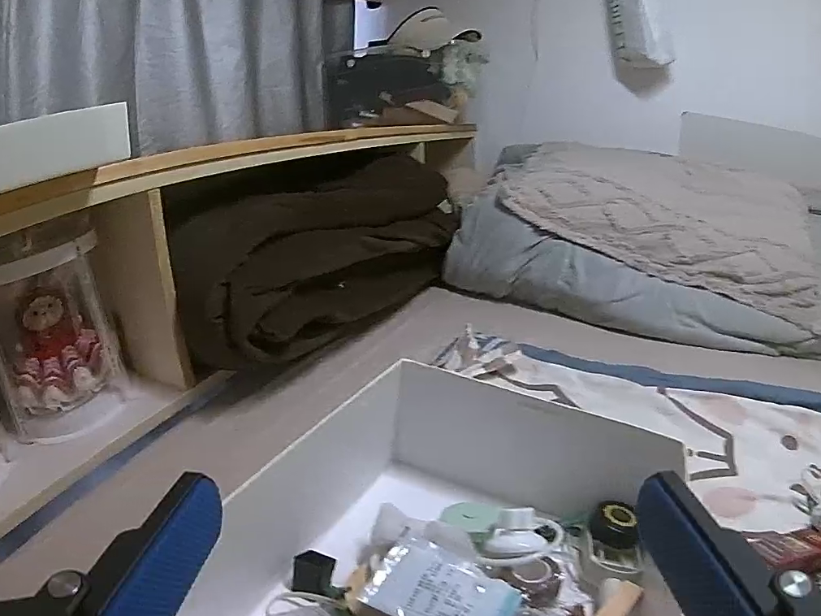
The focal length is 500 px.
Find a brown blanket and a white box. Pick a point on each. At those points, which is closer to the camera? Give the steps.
Brown blanket: at (283, 274), depth ~ 56.5 cm
White box: at (427, 439), depth ~ 46.4 cm
Compare the depths: 46.4 < 56.5
Closer to the camera: white box
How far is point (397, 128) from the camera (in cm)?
91.5
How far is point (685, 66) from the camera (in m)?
0.997
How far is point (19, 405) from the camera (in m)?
0.428
